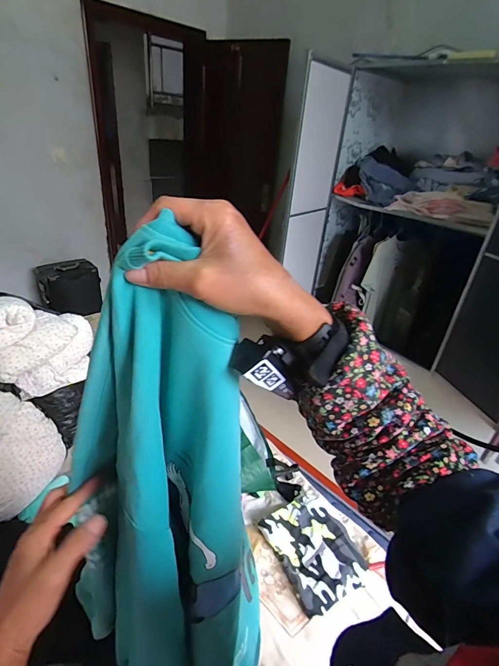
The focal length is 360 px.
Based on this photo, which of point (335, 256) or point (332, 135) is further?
point (335, 256)

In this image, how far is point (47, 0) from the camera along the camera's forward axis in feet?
6.13

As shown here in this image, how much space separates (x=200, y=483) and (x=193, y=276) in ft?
0.71

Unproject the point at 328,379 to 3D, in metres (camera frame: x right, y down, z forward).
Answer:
(0.063, 0.037, 0.290)

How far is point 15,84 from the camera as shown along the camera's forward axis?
194.8 cm

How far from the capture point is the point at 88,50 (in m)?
2.06

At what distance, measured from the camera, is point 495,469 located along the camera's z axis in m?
1.32

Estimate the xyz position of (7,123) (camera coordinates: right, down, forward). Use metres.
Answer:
(-1.349, -1.165, 2.014)

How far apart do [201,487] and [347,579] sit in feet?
2.27

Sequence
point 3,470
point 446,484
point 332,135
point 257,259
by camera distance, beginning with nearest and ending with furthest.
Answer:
point 257,259 → point 446,484 → point 3,470 → point 332,135

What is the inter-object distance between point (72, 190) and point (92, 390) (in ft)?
7.83

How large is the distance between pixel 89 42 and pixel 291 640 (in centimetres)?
285.8

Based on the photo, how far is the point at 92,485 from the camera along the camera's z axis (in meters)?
0.38

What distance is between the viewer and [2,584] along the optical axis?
0.30 meters

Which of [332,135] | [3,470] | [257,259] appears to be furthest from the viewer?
[332,135]

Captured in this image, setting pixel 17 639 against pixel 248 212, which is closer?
pixel 17 639

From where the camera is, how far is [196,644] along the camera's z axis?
0.42m

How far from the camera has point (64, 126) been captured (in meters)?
2.13

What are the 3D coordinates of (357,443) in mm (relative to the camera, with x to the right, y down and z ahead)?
(96, 98, 321)

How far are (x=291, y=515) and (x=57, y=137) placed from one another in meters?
2.38

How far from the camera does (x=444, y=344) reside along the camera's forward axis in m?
1.88

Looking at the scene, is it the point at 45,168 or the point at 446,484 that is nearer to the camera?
the point at 446,484

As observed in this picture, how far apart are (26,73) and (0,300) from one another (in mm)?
1815
